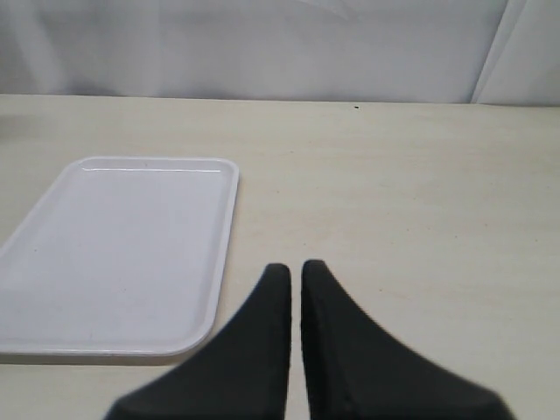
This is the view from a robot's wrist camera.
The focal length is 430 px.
the spot at pixel column 116, row 91 range from camera: 0.737 meters.
the tray located at column 115, row 254 depth from viewpoint: 0.409 meters.
estimated depth of the spot at pixel column 527, row 51: 0.648 meters.
